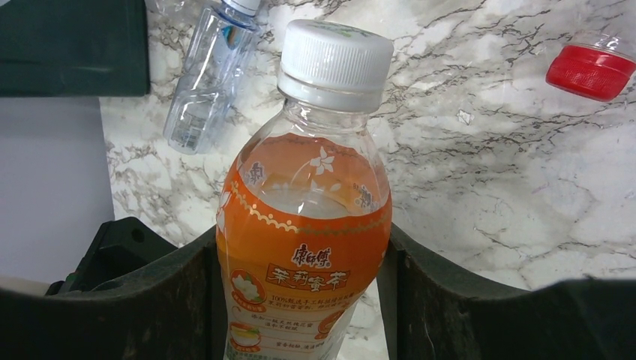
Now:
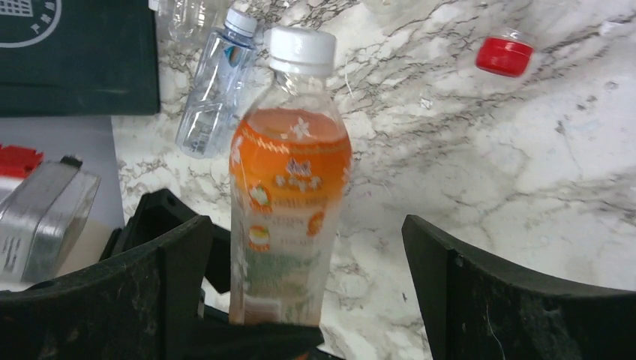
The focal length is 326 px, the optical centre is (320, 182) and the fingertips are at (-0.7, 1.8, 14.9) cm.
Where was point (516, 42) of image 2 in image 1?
[613, 54]
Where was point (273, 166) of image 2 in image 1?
[271, 249]
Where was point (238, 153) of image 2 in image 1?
[223, 216]
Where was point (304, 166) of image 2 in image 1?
[322, 256]
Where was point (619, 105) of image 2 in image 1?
out of view
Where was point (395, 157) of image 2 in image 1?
[420, 177]
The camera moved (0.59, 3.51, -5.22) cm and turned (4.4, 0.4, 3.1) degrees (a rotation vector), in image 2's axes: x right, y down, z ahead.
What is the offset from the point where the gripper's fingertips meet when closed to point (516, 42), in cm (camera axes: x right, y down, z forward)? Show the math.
Match in image 1: (613, 54)
Lens distortion: small
Corrected for the turn = (613, 54) rotated by (-4.4, -0.4, -3.1) degrees = (594, 68)
Parallax in x = 594 - 516 = 78 px
Pixels from centre = 594 - 320 = 274 px
Depth = (focal length * move right - pixels from centre * move ahead) / parallax = (326 * 0.59 - 274 * (-5.22)) / 78 = (192.34 - (-1430.28)) / 78 = 1622.62 / 78 = 20.8 cm
Right of the camera ~ 12.7 cm
Down from the camera ~ -9.1 cm
From the fingertips = (right, down, depth) - fingertips = (12.7, -9.1, 20.8) - (-0.7, 1.8, 14.9) = (13.4, -10.9, 5.9) cm
If I closed now, would that point be between the fingertips? no
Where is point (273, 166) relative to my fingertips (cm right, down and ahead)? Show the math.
Match in image 1: (271, 249)
Lens distortion: small
Corrected for the turn = (271, 249) rotated by (-4.4, -0.4, -3.1) degrees = (272, 278)
Parallax in y = 278 - 166 = 112 px
Pixels from centre = 278 - 182 = 96 px
Depth = (focal length * move down - pixels from centre * move ahead) / parallax = (326 * 3.51 - 96 * (-5.22)) / 112 = (1144.26 - (-501.12)) / 112 = 1645.38 / 112 = 14.7 cm
Right of the camera = (x - centre x) * depth / focal length = (273 - 320) * 14.7 / 326 = -2.1 cm
Down from the camera = (y - centre y) * depth / focal length = (166 - 182) * 14.7 / 326 = -0.7 cm
From the fingertips = (right, down, depth) - fingertips = (-2.1, -0.7, 14.7) - (-0.7, 1.8, 14.9) = (-1.4, -2.5, -0.2) cm
If I closed now, would that point be between the fingertips? no
